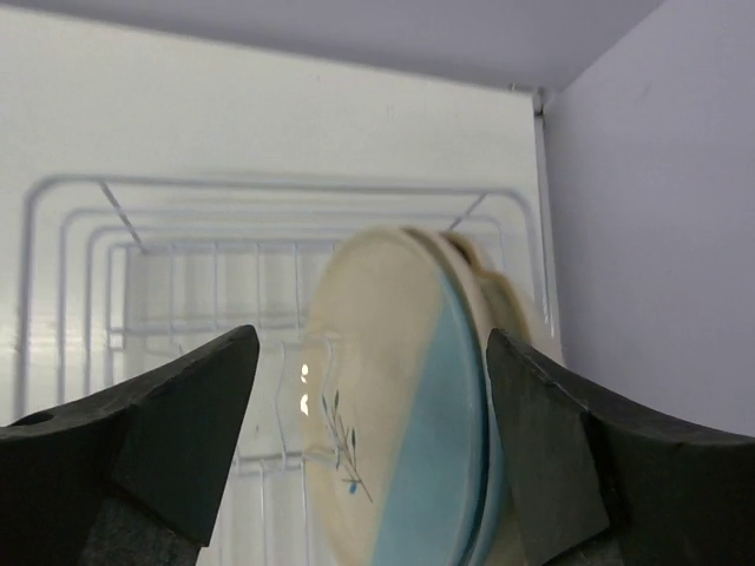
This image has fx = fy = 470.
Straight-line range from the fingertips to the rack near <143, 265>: 27.0 cm.
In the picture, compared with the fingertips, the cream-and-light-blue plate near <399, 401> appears lower.
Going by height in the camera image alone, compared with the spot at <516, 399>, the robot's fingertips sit higher.
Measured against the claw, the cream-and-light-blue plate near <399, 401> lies right.
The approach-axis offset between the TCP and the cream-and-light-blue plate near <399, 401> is 2.5 cm.
